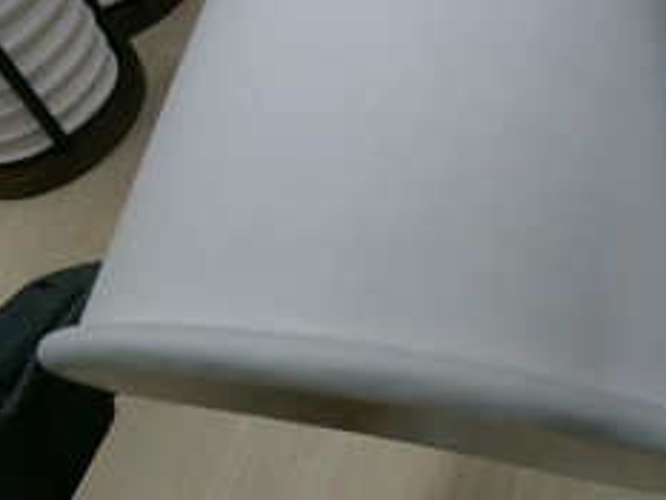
> Pixel column 44, row 15 closer than pixel column 164, row 78?
Options: No | Yes
Yes
> Please report the distance between the lens and pixel column 404, row 452.
Options: 36.2 cm | 9.4 cm | 18.4 cm | 4.8 cm
18.4 cm
> How far does pixel column 41, row 24 lie from the point of view of this shot?
Options: 45.5 cm | 90.5 cm | 22.8 cm
22.8 cm
> i need the depth for pixel column 10, row 75
Options: 22.3 cm | 15.9 cm | 31.4 cm
22.3 cm
> At what distance from the camera does pixel column 112, row 141 appear?
Options: 194.9 cm | 51.9 cm | 100.6 cm | 26.8 cm
26.8 cm
